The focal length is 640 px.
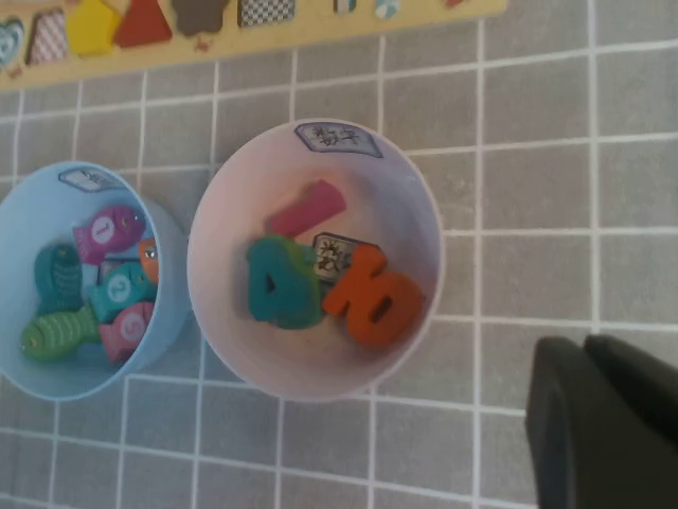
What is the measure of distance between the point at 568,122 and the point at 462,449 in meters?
0.15

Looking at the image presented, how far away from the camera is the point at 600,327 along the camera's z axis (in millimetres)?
270

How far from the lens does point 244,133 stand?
0.35 meters

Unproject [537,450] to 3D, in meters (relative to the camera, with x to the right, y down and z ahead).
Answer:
(0.036, 0.032, 0.111)

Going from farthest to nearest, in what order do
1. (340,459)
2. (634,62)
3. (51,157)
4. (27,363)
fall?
(51,157)
(27,363)
(340,459)
(634,62)

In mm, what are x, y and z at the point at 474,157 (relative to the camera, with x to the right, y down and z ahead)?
(67, -49, 300)

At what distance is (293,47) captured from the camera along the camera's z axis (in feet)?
1.13

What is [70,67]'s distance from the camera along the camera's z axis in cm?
40.6

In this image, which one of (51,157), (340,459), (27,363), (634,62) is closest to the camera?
(634,62)

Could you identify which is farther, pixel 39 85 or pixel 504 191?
pixel 39 85

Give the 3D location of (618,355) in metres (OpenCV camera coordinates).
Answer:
(0.046, 0.015, 0.104)

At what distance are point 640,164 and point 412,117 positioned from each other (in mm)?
104

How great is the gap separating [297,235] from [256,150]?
5.1 centimetres

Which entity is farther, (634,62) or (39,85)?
(39,85)

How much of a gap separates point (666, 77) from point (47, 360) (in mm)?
332

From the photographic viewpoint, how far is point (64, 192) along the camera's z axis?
356mm

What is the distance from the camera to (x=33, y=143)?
0.41 metres

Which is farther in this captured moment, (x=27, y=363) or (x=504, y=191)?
(x=27, y=363)

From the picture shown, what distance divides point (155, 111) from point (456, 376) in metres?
0.23

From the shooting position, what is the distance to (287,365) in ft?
1.00

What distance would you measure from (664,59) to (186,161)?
9.54 inches

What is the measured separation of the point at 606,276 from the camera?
0.891 ft

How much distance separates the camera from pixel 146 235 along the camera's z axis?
14.18 inches
